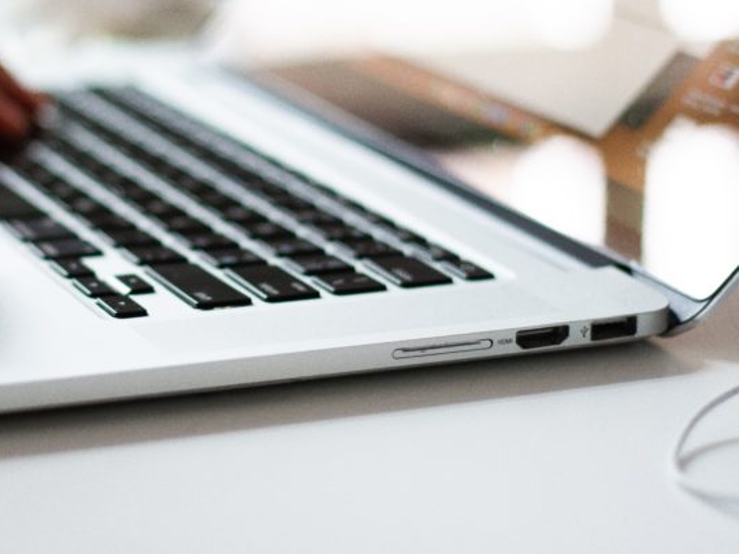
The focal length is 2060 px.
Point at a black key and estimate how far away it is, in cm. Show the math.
Location: (197, 286)
Edges: (148, 268), (248, 304)
Apparent span = √((248 − 148)² + (304 − 268)²) = 106 px
Real span ≈ 2.4 cm
Depth = focal length × real span ÷ apparent span = 2060 × 2.4 ÷ 106 = 46.6 cm
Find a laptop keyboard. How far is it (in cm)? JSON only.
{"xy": [193, 215], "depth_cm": 52.7}
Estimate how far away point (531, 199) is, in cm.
52.2
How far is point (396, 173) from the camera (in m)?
0.567
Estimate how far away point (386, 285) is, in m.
0.475
